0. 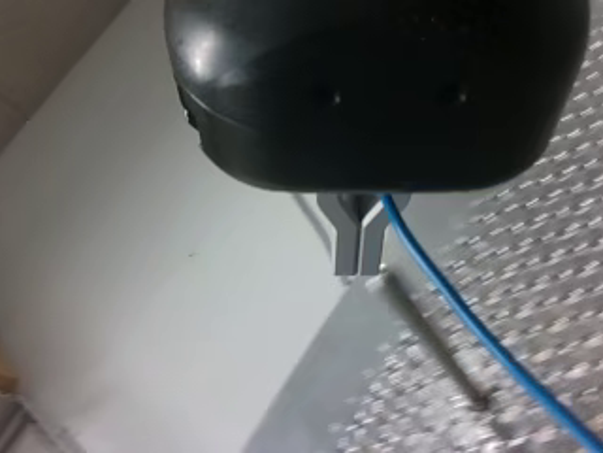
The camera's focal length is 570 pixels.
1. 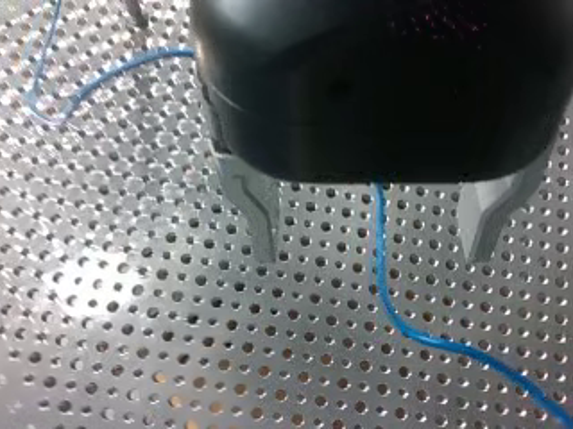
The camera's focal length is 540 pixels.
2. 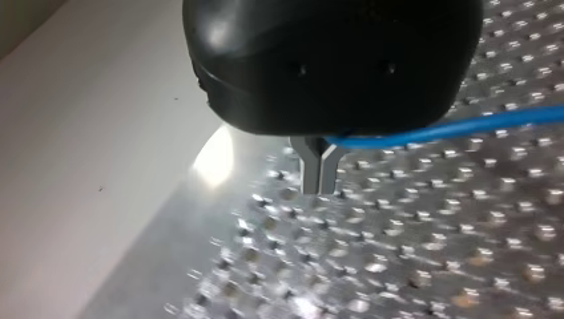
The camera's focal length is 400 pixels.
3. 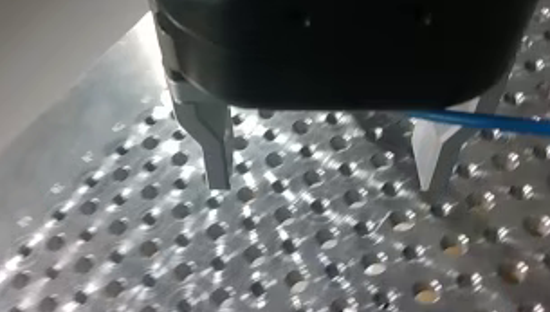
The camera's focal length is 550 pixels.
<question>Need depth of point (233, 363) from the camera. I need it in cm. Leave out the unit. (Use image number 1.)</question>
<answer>38</answer>
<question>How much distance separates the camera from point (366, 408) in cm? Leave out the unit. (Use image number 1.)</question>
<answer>38</answer>
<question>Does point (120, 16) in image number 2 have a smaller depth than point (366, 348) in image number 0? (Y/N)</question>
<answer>N</answer>
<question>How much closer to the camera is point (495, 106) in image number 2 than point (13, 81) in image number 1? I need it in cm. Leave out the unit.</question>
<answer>23</answer>
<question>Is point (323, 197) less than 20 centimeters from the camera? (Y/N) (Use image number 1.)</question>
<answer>N</answer>
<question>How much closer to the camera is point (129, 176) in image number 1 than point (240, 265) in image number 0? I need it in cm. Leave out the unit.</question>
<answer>96</answer>
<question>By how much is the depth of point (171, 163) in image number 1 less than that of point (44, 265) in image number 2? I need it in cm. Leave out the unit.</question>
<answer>72</answer>
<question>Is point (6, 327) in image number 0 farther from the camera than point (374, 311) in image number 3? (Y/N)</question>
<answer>Y</answer>
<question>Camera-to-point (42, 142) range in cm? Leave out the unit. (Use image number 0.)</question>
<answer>217</answer>
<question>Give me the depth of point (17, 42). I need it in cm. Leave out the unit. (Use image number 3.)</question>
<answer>162</answer>
